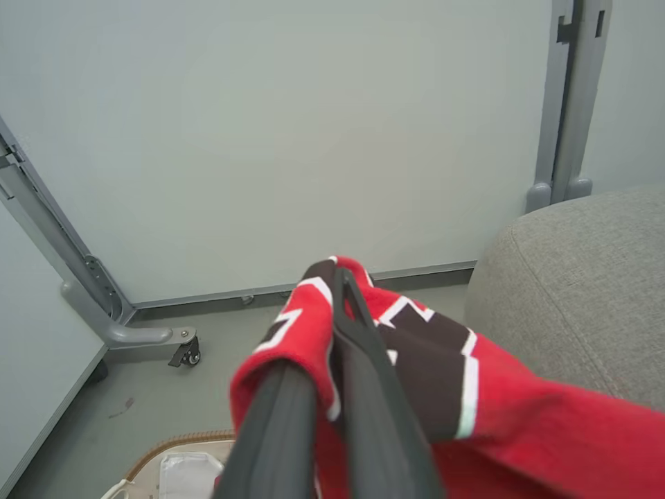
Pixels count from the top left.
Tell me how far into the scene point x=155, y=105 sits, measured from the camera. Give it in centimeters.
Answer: 56.5 cm
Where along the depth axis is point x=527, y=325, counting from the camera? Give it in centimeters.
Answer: 29.9 cm
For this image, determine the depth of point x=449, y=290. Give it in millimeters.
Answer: 775 mm
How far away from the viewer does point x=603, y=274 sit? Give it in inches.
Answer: 10.8 in
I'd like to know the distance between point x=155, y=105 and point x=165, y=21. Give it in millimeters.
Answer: 134 mm
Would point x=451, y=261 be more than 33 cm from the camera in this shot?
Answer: yep
